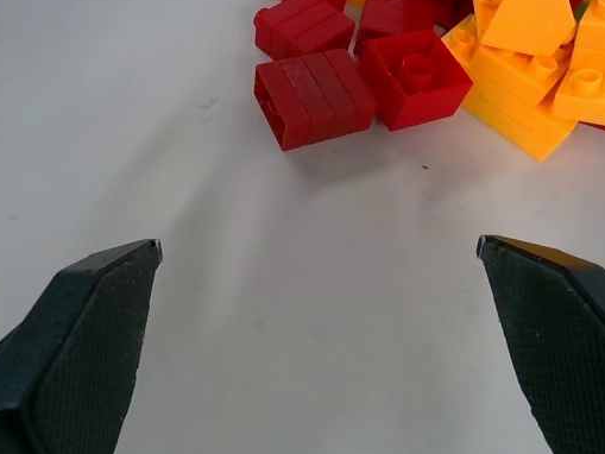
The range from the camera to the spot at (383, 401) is 13.6 centimeters.
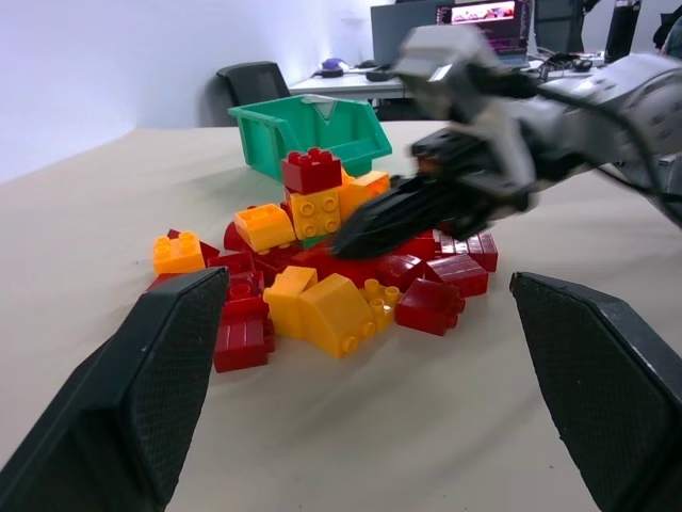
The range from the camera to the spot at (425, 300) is 24.7 centimeters.
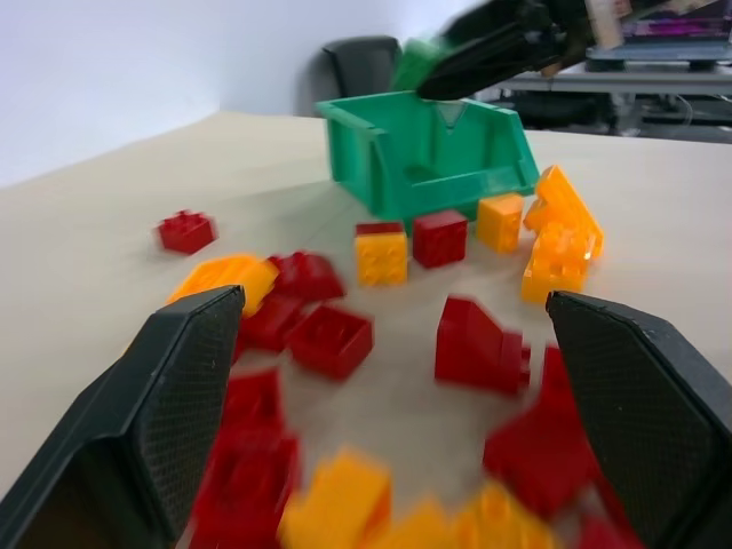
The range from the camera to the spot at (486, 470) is 17.4 centimeters.
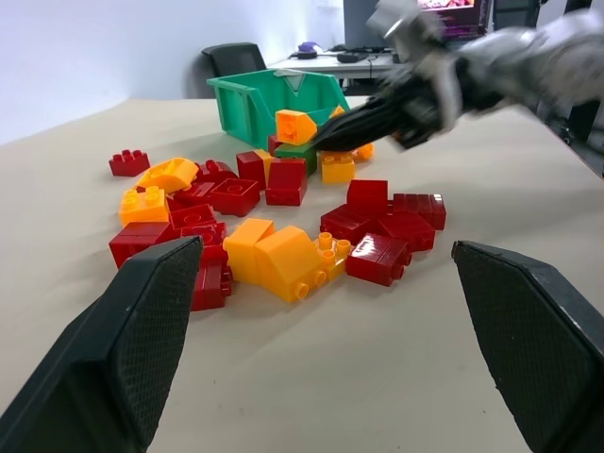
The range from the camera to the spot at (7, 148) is 57.0 centimeters.
